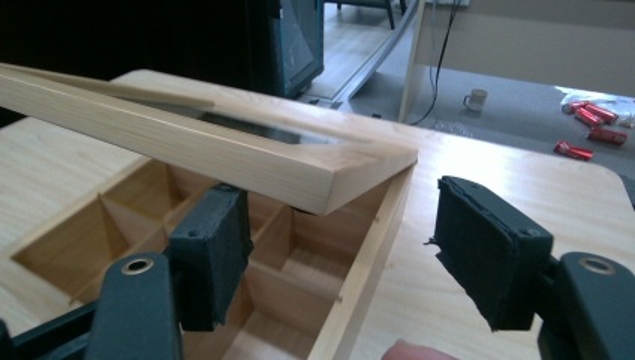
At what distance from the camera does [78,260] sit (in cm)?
25.6

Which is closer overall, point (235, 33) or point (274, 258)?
point (274, 258)

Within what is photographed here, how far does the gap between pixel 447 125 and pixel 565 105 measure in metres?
0.721

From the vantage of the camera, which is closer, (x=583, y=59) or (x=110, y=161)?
(x=110, y=161)

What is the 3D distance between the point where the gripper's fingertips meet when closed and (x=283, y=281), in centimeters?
11.5

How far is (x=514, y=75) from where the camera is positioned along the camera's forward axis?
1395 mm

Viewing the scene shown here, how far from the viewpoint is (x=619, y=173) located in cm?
141.2

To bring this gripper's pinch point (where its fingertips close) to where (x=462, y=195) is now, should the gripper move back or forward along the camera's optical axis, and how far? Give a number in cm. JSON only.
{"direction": "back", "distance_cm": 2.5}

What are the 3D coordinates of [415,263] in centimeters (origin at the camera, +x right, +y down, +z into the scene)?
(9.0, 7.6, 29.5)

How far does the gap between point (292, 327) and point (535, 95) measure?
2283mm

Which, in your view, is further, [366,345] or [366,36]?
[366,36]

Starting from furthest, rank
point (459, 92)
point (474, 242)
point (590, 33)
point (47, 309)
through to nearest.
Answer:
point (459, 92) → point (590, 33) → point (47, 309) → point (474, 242)

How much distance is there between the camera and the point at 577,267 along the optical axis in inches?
2.40

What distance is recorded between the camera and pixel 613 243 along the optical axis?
0.309 m

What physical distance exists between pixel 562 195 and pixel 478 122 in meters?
1.553

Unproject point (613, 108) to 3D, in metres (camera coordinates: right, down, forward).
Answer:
(1.648, -0.394, 1.798)

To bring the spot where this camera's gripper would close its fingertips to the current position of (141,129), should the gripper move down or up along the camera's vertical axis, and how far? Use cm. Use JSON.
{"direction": "up", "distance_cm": 2.2}

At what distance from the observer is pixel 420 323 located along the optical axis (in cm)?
25.3

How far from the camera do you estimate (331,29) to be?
2968mm

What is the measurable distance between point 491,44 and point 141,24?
4.659 ft

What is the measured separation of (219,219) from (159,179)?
0.267 m

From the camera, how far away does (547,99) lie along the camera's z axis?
1.931 metres

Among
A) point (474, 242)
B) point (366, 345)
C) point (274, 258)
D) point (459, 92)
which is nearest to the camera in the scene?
point (474, 242)

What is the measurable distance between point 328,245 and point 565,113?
2109 millimetres

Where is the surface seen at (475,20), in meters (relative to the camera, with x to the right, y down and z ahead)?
(0.650, -0.653, 1.325)

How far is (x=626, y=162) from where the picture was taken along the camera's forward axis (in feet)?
4.818

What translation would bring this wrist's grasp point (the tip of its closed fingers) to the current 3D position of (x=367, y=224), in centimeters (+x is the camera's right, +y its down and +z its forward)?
(2.9, 2.7, 13.4)
